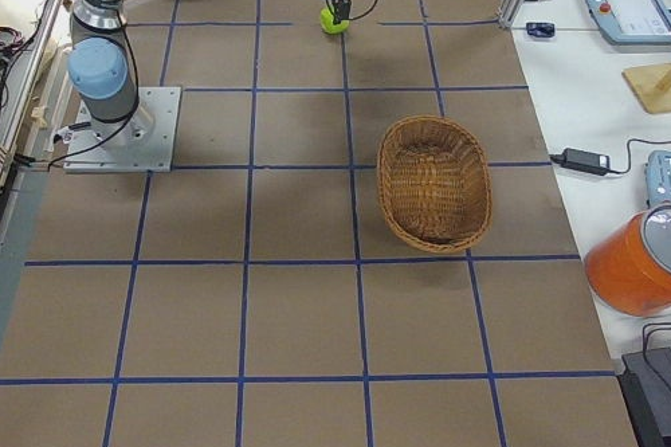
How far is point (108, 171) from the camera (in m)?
1.177
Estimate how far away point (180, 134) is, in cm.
123.2
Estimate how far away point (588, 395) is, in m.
0.928
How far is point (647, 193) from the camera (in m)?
1.194
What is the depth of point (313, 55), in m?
1.362
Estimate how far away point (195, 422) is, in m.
0.912
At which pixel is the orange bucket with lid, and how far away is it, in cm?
(655, 259), 92.5 cm
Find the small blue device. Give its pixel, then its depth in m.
(538, 30), 1.495 m
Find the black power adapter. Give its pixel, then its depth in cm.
(569, 159), 125.7 cm
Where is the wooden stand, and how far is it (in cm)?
(664, 87), 136.3 cm
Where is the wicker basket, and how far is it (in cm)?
(435, 179), 114.1 cm
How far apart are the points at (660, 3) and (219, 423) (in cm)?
174.0
